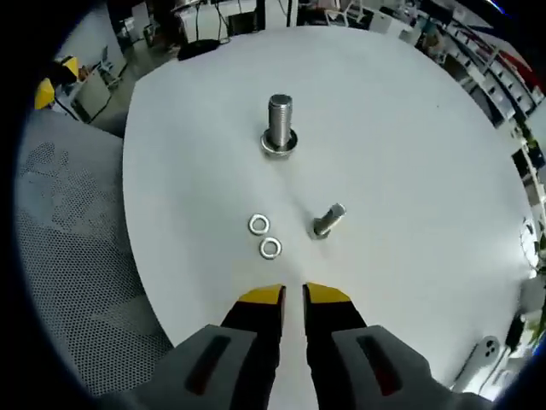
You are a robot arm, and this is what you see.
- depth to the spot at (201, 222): 160 mm.
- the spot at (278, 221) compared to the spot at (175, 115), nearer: The spot at (278, 221).
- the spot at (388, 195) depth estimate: 178 mm.
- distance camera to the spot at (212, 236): 156 mm.
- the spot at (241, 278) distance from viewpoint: 144 mm.
